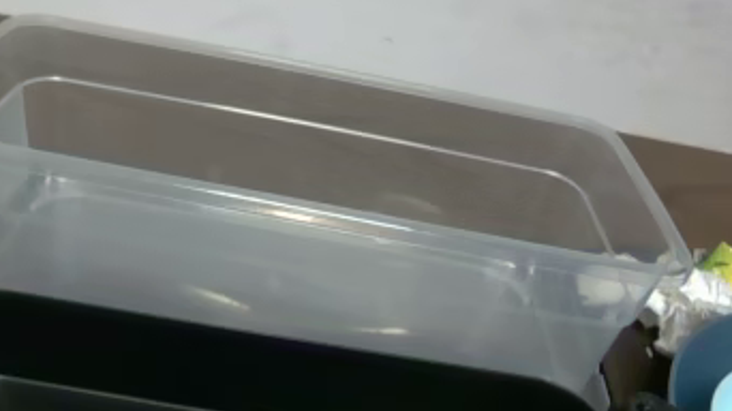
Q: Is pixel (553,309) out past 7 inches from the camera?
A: Yes.
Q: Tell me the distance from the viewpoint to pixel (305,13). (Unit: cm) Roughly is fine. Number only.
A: 59
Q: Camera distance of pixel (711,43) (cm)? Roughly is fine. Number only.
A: 60
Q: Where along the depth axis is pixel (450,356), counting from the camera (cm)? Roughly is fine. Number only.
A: 30
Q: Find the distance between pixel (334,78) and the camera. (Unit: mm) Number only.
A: 366
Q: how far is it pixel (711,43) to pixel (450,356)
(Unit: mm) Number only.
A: 434
